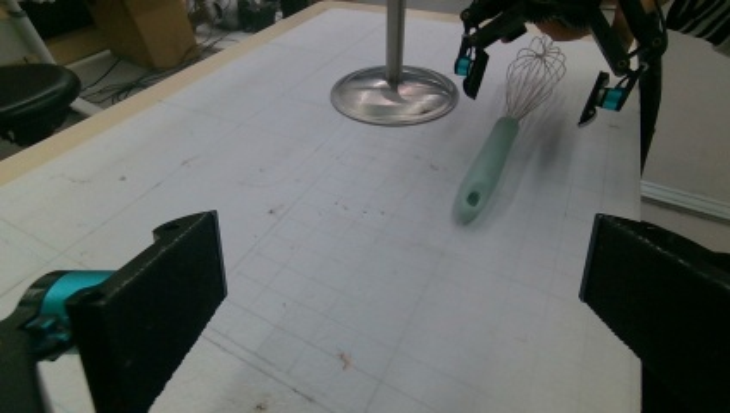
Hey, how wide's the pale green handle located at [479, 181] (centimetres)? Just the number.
2.3

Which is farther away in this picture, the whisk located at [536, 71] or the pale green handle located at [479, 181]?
whisk

